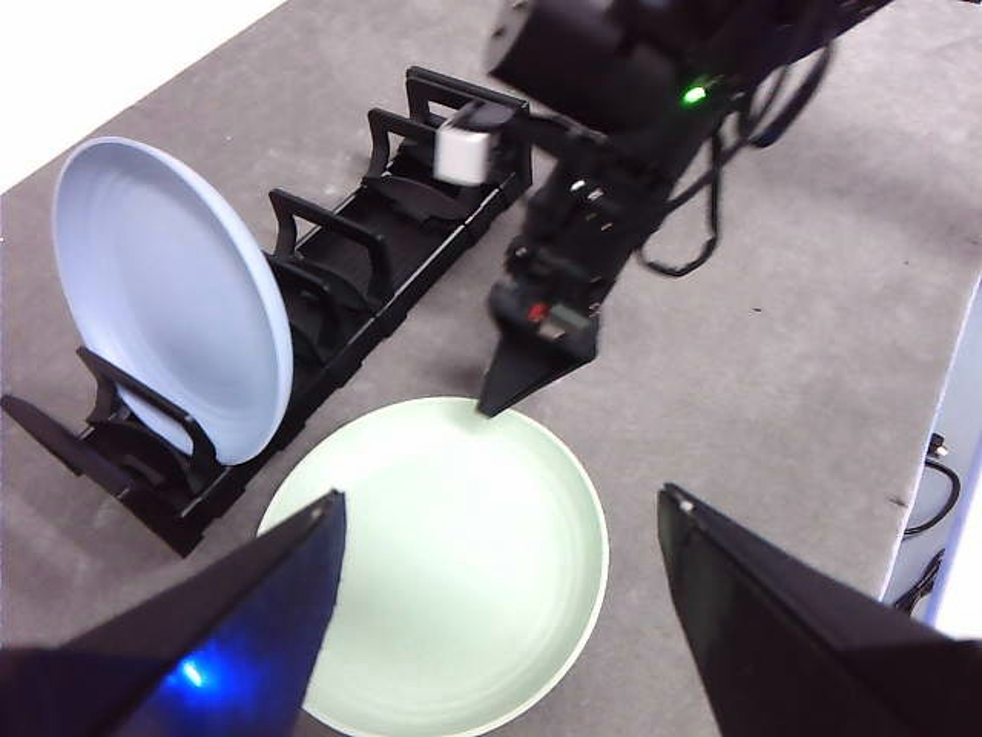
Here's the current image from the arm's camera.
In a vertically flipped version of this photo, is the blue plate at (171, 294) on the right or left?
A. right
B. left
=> B. left
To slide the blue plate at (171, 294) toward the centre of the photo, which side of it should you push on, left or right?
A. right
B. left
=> B. left
